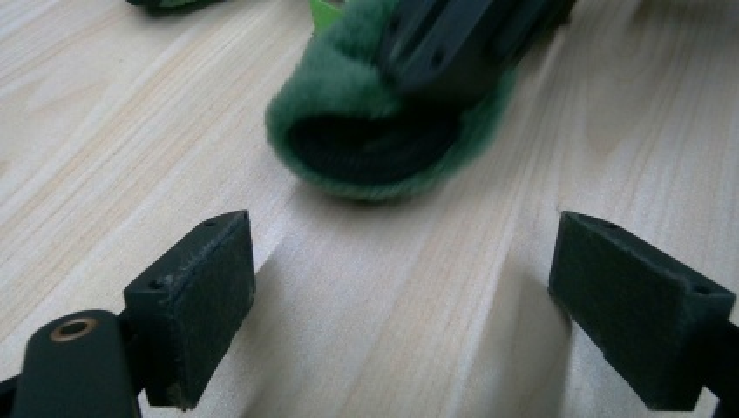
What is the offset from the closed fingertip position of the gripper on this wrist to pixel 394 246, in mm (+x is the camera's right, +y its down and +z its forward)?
(-2, 3, -4)

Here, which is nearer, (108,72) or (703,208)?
(703,208)

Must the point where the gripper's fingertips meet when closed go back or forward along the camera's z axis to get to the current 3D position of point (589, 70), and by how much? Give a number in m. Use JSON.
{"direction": "forward", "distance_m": 0.029}

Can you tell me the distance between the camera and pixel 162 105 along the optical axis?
134 millimetres

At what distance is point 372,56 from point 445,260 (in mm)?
58

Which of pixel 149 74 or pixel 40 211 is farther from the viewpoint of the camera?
pixel 149 74

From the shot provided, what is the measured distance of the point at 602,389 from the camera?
9.2 cm

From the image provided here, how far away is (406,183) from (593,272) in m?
0.05

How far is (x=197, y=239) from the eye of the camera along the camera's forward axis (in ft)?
0.23

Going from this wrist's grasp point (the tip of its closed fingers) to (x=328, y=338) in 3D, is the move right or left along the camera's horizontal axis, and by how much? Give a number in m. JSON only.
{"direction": "left", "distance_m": 0.020}

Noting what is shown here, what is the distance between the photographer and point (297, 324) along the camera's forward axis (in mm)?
99

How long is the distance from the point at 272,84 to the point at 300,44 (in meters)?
0.02

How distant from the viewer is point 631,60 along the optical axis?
145 millimetres

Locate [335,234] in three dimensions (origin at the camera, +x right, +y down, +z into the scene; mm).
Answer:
(-10, 7, 111)

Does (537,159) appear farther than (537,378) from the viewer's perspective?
Yes

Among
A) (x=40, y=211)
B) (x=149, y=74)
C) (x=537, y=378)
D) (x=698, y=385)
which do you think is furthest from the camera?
(x=149, y=74)

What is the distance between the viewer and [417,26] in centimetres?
7.7

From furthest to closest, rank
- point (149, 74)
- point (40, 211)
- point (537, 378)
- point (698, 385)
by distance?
point (149, 74) > point (40, 211) > point (537, 378) > point (698, 385)

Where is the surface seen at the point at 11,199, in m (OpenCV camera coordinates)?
(-0.110, -0.003, 0.116)

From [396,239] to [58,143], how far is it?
117 mm

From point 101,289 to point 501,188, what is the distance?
0.390 feet

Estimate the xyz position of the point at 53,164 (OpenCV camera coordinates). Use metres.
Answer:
(-0.103, -0.015, 0.122)

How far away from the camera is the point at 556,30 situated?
0.15 m

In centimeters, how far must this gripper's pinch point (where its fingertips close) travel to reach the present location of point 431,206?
1.3

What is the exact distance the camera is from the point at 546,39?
15.0 centimetres

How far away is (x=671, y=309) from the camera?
6.0 cm
